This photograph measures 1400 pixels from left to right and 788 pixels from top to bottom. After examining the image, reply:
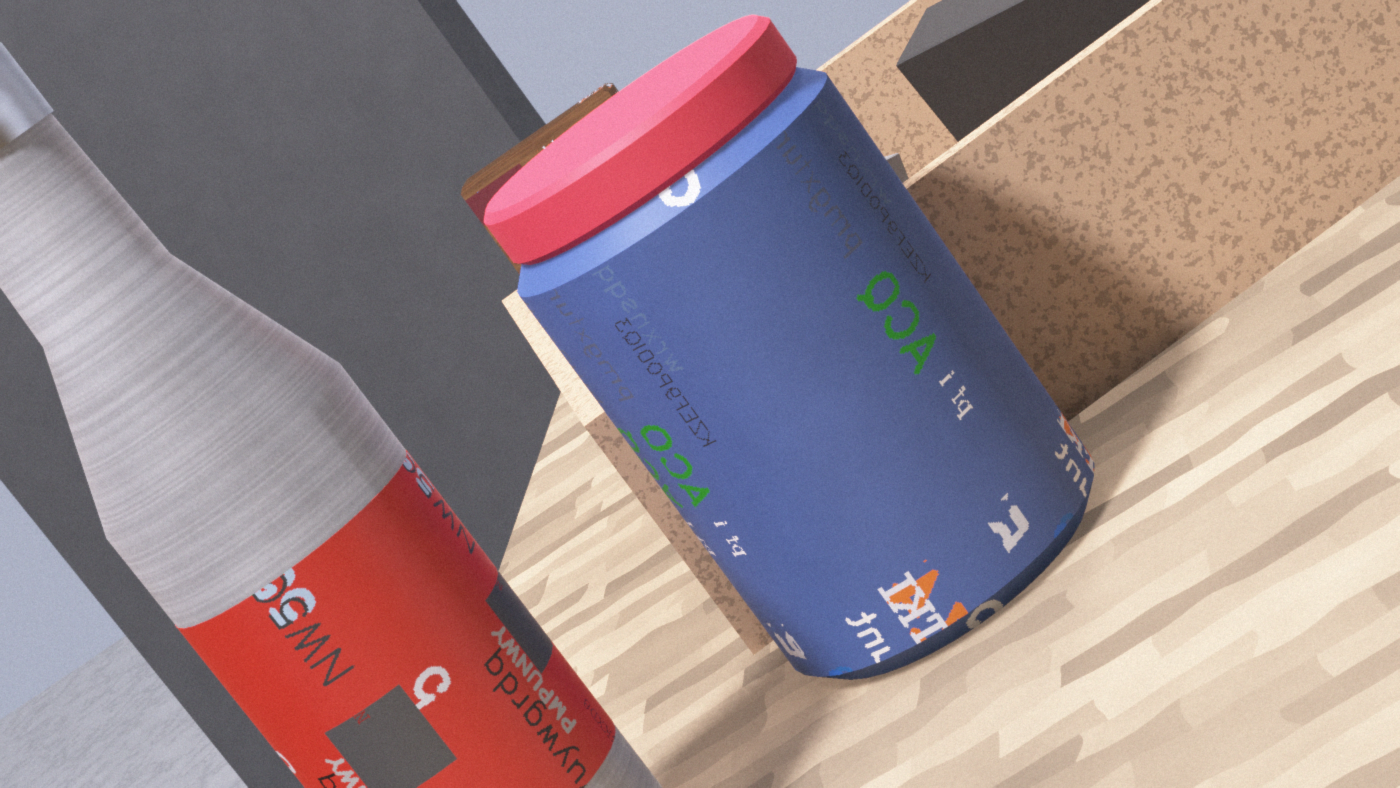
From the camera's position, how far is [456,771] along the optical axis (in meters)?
0.550

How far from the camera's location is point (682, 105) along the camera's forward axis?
1.931 feet

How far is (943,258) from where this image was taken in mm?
624

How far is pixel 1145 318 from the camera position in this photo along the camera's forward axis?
701 mm

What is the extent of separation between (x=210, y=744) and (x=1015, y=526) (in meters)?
3.914

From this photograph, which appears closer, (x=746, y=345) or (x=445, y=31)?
(x=746, y=345)

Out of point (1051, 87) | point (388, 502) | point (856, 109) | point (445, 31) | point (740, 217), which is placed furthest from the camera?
point (445, 31)

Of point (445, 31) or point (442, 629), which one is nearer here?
point (442, 629)

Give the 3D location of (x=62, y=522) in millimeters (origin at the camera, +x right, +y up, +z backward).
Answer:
(-710, -143, -3017)

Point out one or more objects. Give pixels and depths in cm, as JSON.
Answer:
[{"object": "jar", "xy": [795, 355], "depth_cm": 59.6}]

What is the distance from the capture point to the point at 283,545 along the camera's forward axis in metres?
0.538

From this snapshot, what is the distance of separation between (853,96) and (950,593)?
0.357m

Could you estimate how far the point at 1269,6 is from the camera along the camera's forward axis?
2.274 feet

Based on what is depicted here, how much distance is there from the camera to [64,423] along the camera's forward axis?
9.784ft

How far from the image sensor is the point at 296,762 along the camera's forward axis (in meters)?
0.560

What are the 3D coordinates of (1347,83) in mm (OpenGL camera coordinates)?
(167, 80, -700)

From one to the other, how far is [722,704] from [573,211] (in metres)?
0.150

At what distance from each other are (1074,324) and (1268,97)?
7.7 centimetres
